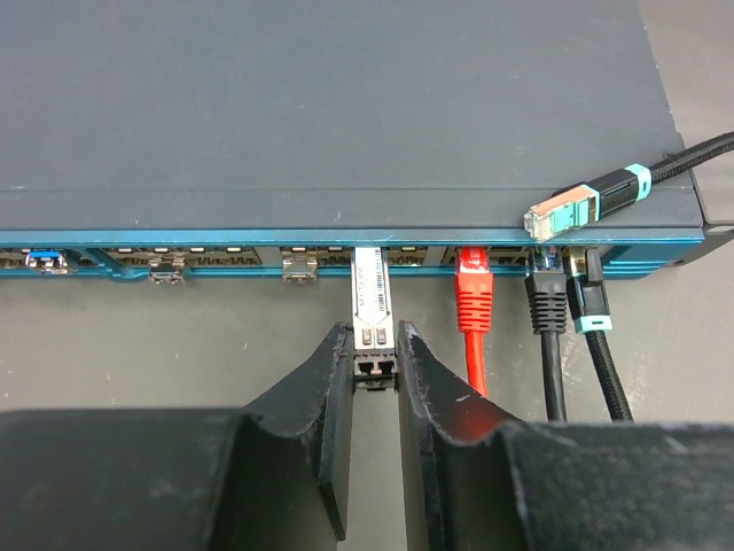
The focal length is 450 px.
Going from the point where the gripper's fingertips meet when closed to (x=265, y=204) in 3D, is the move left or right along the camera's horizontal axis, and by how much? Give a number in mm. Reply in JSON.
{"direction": "left", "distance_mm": 41}

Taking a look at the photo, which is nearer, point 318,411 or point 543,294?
point 318,411

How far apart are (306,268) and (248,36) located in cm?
10.7

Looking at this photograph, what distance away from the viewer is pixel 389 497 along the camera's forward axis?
0.167 metres

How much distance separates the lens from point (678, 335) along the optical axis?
19.2cm

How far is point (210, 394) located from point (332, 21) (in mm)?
170

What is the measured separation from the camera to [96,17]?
0.653 ft

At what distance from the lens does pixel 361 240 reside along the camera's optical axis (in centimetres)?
16.1

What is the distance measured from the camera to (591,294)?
0.550 feet

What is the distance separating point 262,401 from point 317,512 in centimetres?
2.6

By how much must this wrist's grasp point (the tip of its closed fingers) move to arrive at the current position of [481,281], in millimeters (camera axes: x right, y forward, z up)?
(39, 18, 17)

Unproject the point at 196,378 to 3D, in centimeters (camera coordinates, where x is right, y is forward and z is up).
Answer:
(-7.2, 18.3, -4.2)

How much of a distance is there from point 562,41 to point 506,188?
8.2cm

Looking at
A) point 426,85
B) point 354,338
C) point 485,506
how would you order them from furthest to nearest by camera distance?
point 426,85 > point 354,338 > point 485,506

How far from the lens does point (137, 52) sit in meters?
0.192

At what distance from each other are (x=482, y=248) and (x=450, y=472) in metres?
0.131

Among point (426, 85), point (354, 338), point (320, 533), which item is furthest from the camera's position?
point (426, 85)

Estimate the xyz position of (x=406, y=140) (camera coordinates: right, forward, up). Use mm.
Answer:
(13, 176, 53)

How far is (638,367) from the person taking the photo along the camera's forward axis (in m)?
0.187

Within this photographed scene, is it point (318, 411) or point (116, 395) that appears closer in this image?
point (318, 411)

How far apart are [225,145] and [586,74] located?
0.154 metres

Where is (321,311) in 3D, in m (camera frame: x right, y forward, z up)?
(-0.022, 0.194, -0.015)

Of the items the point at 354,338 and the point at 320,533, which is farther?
the point at 354,338

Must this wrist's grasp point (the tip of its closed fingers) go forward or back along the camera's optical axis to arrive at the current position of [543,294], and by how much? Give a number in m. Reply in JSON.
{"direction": "forward", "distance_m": 0.019}

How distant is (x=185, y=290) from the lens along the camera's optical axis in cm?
19.7

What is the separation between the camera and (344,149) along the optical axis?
0.571 ft

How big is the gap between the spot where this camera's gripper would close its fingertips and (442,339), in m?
0.052
